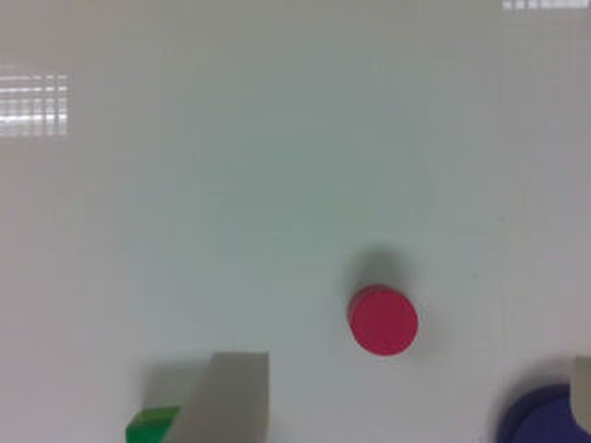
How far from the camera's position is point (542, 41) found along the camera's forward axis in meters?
0.313

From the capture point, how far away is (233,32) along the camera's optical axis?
12.44 inches

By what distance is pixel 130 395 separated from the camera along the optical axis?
12.73 inches

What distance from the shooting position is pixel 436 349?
31.9 centimetres

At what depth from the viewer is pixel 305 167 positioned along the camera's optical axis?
31.8 cm

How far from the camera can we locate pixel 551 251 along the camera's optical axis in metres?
0.316

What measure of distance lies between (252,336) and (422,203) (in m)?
0.122

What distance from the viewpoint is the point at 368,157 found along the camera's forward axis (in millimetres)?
317

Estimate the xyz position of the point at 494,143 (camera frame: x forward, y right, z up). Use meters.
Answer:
(0.315, 0.109, 0.043)

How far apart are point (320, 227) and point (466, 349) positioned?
0.106m

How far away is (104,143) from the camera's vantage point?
319 mm

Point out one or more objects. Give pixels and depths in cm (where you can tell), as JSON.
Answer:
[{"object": "green block", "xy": [152, 425], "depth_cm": 29.8}, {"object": "purple ring", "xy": [540, 416]}, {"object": "pink cylinder", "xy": [383, 322], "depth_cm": 29.5}]

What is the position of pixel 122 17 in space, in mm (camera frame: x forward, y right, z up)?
(317, -96, 113)

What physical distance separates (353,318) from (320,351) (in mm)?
37

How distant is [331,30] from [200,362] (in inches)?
7.89
